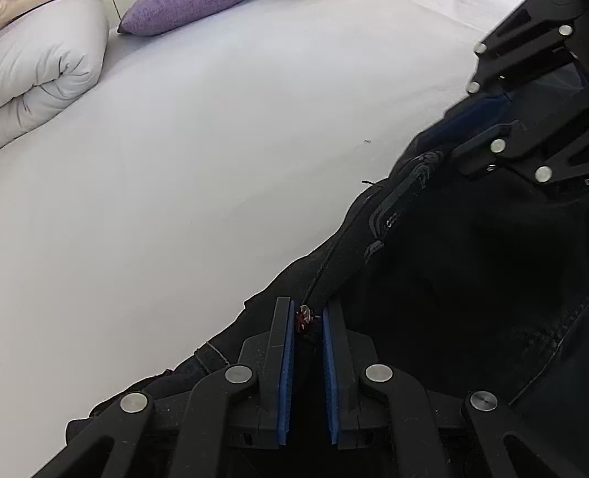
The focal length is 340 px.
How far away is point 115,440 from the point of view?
0.06 m

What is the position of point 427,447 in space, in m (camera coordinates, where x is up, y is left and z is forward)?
(-0.041, -0.025, 0.055)

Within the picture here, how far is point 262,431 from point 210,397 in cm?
1.4

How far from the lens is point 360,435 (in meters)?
0.07

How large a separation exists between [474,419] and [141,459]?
7.0 cm

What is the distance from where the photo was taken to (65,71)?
0.57 meters

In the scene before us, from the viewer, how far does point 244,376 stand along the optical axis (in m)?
0.08

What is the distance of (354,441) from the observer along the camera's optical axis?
0.219ft

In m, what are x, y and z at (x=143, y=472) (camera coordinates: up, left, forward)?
(-0.049, 0.032, 0.054)

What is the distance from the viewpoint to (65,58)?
1.815 ft

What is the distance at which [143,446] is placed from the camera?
58 millimetres

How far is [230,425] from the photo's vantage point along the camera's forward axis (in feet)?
0.22

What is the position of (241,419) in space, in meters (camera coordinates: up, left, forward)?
(-0.040, 0.012, 0.069)

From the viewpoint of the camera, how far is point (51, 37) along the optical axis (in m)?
0.53
